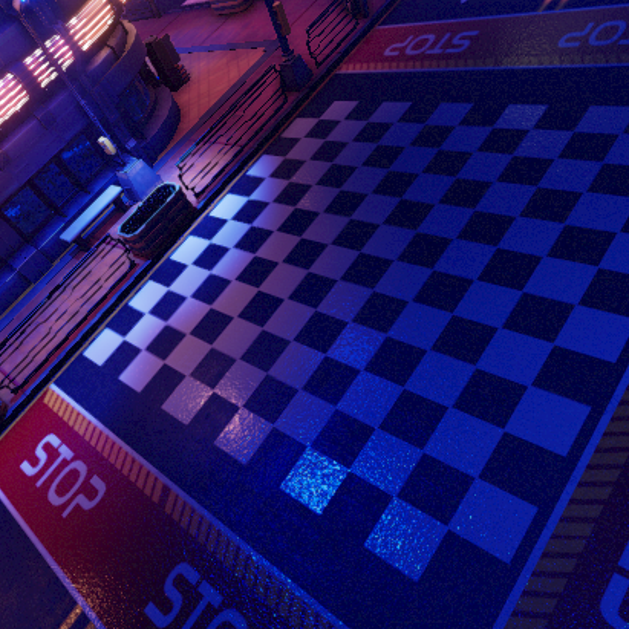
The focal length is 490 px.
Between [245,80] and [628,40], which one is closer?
[628,40]

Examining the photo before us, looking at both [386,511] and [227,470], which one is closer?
[386,511]

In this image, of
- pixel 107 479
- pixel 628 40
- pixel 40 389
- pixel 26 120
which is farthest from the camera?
pixel 26 120

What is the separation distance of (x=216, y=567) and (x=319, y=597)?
75.0 inches

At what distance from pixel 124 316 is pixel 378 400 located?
7743 millimetres

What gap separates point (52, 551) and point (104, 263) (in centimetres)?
857

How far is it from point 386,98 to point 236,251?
21.8ft

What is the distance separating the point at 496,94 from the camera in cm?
1375

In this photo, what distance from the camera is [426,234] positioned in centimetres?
1133

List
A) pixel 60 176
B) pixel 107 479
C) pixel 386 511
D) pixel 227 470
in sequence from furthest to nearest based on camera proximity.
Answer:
pixel 60 176 > pixel 107 479 > pixel 227 470 > pixel 386 511

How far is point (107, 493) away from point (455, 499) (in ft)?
22.4

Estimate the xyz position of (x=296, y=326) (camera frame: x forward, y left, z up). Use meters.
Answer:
(10.82, 0.45, -0.32)

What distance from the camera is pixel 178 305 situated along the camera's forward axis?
497 inches

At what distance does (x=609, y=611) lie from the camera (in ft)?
20.0

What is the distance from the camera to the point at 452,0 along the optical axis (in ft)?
58.6

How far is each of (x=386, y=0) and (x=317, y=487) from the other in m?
18.2

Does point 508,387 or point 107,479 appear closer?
point 508,387

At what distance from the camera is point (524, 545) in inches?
269

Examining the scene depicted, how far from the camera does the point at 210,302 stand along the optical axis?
12291mm

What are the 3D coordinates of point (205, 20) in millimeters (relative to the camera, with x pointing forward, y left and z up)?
(25466, 5538, 14374)

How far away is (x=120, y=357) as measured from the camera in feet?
39.7

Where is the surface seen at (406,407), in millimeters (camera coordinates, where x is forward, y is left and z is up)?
(8753, -1593, -1702)

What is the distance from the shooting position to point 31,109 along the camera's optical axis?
14.4 meters
